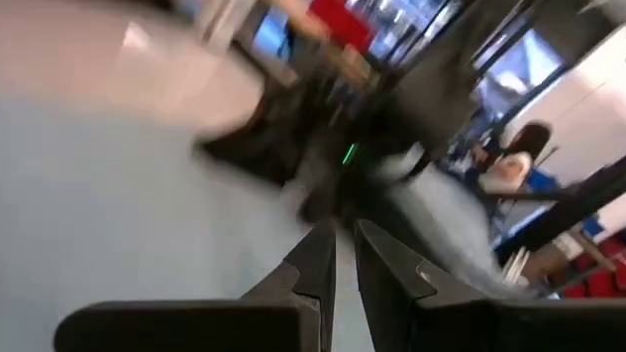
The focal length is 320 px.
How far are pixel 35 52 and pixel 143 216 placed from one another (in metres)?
0.20

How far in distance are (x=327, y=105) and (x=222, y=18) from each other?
389mm

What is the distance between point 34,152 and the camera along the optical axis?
0.22 meters

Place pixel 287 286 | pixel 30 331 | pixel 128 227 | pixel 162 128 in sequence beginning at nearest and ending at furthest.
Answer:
1. pixel 287 286
2. pixel 30 331
3. pixel 128 227
4. pixel 162 128

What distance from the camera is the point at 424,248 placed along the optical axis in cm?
38.0

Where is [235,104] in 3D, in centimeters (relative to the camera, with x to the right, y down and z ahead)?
(-11.8, -10.8, 48.8)

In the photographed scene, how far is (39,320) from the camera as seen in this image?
154 mm

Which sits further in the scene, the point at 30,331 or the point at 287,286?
the point at 30,331

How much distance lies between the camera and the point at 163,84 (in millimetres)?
396

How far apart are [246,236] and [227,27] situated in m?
0.44

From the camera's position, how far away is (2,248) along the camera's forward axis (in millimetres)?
166

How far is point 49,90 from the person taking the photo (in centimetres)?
26.6

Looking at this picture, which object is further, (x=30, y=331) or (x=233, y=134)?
(x=233, y=134)

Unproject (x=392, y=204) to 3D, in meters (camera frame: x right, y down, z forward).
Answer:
(0.099, 0.036, 0.398)

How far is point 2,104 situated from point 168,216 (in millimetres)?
138

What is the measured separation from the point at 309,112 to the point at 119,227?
17.7cm

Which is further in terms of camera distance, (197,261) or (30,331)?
(197,261)

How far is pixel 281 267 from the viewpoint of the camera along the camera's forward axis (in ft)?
0.23

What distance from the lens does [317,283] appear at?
0.209 ft

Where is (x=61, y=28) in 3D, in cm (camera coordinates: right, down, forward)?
(-26.8, -15.7, 34.1)

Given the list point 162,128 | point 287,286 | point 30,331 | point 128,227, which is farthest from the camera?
point 162,128

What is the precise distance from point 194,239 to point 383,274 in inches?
8.36

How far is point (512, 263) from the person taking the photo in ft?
1.81
